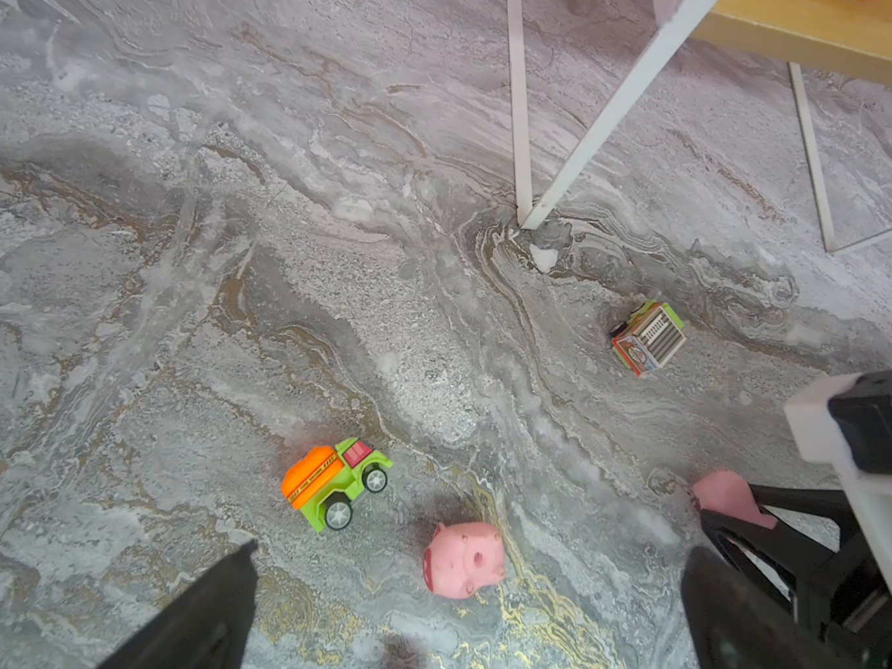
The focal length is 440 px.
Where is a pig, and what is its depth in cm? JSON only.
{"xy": [463, 561], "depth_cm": 22.0}
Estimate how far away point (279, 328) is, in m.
0.251
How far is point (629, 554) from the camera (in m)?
0.274
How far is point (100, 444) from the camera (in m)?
0.217
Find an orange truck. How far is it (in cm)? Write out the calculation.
Location: (332, 476)
Edge pixels: (309, 452), (356, 498)
Span in pixels = √((356 − 309)² + (498 − 452)²) = 66 px
Real span ≈ 3.1 cm
Depth = focal length × real span ÷ span in pixels = 440 × 3.1 ÷ 66 = 20.7 cm
